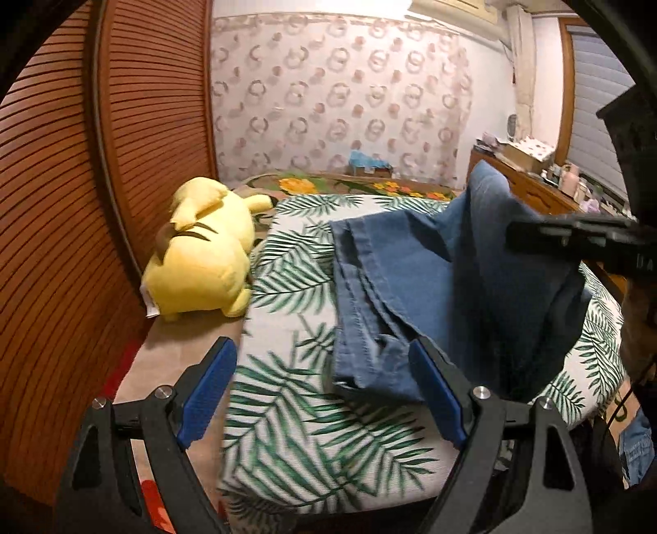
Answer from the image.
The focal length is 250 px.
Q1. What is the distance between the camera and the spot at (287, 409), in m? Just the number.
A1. 0.159

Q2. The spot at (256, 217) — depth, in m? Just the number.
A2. 0.885

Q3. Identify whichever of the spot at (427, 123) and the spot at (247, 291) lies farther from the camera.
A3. spot at (427, 123)

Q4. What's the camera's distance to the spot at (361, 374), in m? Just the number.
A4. 0.161

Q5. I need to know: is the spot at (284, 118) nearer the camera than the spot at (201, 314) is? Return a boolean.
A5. false

